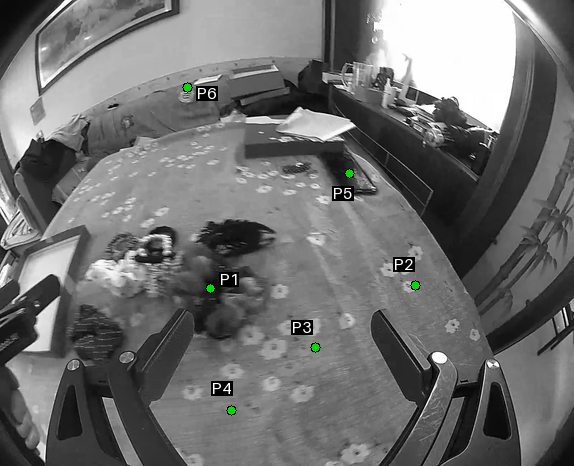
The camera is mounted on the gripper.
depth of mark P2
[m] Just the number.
0.251

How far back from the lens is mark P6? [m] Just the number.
1.231

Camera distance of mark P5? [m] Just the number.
0.413

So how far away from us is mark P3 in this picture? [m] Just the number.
0.211

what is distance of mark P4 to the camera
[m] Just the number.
0.165

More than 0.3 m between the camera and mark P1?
no

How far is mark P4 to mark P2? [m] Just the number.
0.264

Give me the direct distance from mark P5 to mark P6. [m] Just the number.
1.600

